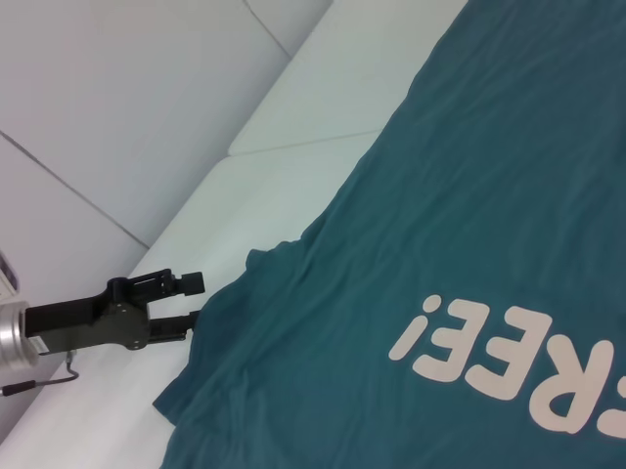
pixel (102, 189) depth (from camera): 84.6 cm
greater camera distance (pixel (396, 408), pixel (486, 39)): Pixel (486, 39)
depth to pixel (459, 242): 41.3 cm
